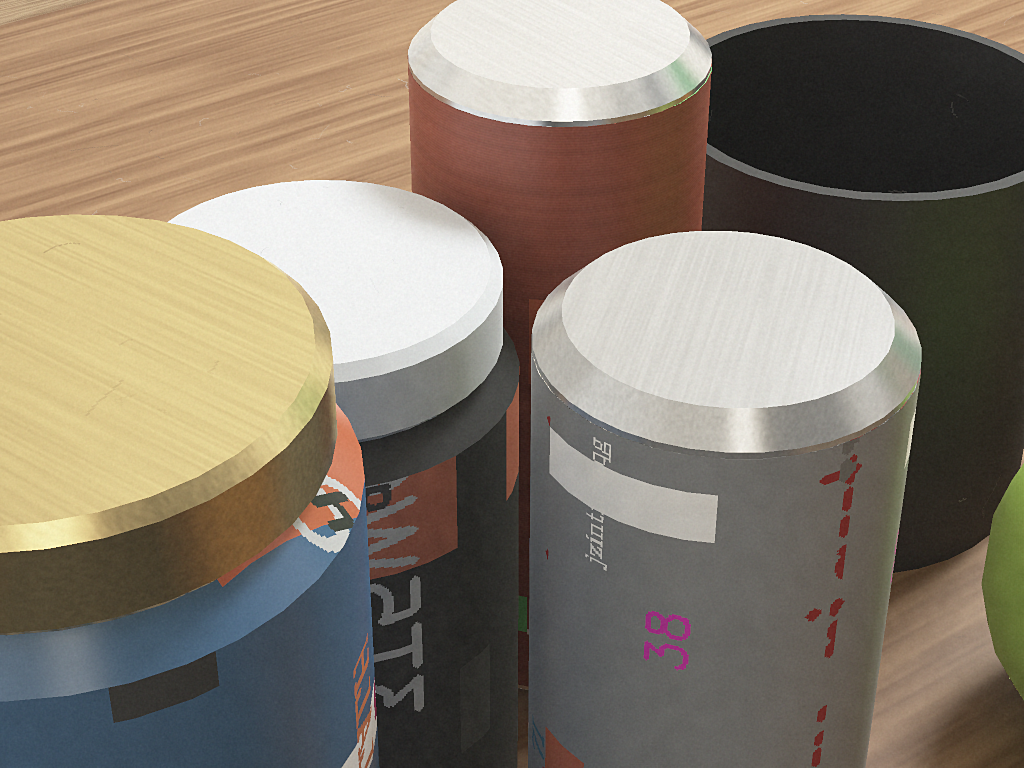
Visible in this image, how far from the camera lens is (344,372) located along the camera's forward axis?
29.7cm

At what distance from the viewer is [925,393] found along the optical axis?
1.341 feet

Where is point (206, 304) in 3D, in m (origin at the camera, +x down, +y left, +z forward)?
(-0.010, 0.037, 0.245)

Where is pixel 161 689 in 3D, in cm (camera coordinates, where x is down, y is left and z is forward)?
(3.4, 3.9, 22.1)

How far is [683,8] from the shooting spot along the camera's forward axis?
2.241 feet

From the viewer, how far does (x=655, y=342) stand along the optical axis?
26.5cm

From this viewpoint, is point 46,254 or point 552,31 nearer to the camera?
point 46,254

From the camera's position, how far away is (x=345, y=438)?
25.3 centimetres

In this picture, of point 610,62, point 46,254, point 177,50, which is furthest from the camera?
point 177,50

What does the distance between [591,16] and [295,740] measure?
160mm

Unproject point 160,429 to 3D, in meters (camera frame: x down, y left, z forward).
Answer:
(0.005, 0.039, 0.224)

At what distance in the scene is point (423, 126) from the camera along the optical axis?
1.127 ft

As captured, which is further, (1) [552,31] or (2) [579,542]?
(1) [552,31]

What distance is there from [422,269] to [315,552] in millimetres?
93

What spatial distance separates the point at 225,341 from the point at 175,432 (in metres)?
0.019

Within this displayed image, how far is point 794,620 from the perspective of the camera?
26.9 centimetres

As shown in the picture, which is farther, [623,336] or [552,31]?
[552,31]

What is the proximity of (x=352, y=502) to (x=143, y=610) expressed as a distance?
0.033m

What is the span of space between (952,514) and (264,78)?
298mm

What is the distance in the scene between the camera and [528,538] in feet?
1.236

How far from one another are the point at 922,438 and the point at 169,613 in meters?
0.230

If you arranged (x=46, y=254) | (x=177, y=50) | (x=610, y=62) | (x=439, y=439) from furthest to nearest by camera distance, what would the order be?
(x=177, y=50) → (x=610, y=62) → (x=439, y=439) → (x=46, y=254)

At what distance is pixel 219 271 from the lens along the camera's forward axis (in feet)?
0.827
